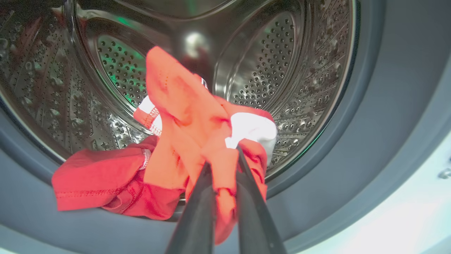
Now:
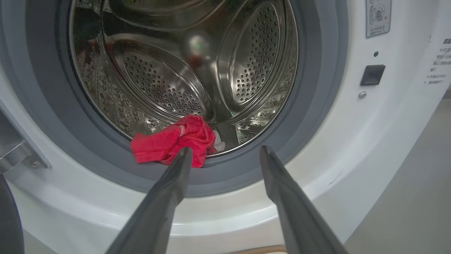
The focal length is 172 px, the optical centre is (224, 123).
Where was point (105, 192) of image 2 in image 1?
out of view
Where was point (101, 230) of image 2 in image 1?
out of view
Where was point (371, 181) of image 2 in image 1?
out of view
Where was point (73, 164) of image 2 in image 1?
out of view
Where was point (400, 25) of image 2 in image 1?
out of view
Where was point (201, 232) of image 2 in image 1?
out of view
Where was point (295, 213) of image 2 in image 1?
on the gripper
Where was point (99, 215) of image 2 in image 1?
out of view
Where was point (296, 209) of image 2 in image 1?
on the gripper
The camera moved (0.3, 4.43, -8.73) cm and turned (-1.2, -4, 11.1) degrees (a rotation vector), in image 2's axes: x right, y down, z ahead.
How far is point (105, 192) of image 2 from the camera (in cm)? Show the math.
Same point in image 1: out of view, so can't triangulate
Estimated depth ~ 23.2 cm
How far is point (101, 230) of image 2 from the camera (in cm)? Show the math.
Same point in image 1: out of view, so can't triangulate
Estimated depth ~ 25.5 cm
